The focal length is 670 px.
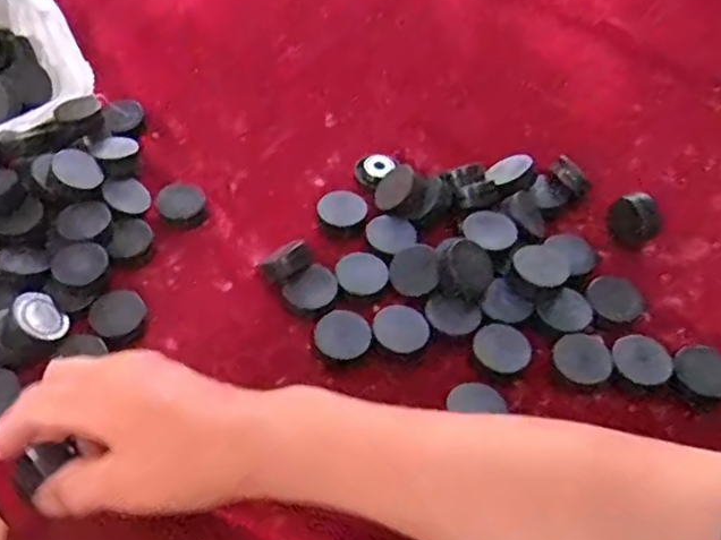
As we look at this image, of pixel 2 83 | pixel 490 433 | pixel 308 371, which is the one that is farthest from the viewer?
pixel 2 83

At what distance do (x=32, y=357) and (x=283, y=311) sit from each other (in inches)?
5.79

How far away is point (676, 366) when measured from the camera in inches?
15.51

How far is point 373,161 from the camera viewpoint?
1.591ft

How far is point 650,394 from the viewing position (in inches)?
15.17

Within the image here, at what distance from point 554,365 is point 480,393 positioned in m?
0.05

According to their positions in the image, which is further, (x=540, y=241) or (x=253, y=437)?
(x=540, y=241)

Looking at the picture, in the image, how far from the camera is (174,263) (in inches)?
16.53

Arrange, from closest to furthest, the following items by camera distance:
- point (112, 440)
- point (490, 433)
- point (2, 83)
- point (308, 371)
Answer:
point (112, 440) < point (490, 433) < point (308, 371) < point (2, 83)

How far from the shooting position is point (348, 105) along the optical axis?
0.52 metres

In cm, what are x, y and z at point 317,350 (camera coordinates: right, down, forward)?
(-2.5, 4.8, 38.8)

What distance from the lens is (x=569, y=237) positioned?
17.78 inches

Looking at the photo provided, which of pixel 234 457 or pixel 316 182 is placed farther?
pixel 316 182

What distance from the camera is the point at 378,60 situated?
52.1 cm

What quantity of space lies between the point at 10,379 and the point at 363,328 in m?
0.20

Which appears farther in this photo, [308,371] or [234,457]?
[308,371]

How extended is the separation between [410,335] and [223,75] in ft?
0.98

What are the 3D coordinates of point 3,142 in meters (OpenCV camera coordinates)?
(-0.248, -0.089, 0.456)

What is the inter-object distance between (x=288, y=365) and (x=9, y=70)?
0.32 meters

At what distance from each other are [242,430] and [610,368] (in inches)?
8.50

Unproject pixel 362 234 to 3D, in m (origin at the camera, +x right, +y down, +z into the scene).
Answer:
(0.000, -0.022, 0.442)

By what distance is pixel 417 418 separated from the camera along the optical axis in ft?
1.05

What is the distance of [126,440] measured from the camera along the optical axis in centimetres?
28.5
